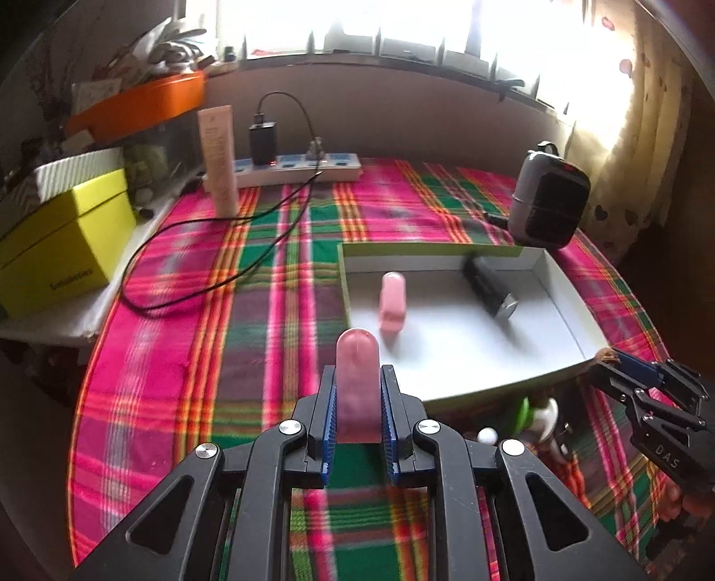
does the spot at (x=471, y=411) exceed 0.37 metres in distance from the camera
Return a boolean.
false
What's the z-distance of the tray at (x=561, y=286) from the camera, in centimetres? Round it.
about 24 centimetres
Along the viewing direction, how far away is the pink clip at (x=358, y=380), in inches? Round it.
about 4 inches
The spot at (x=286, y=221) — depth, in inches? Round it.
about 12 inches
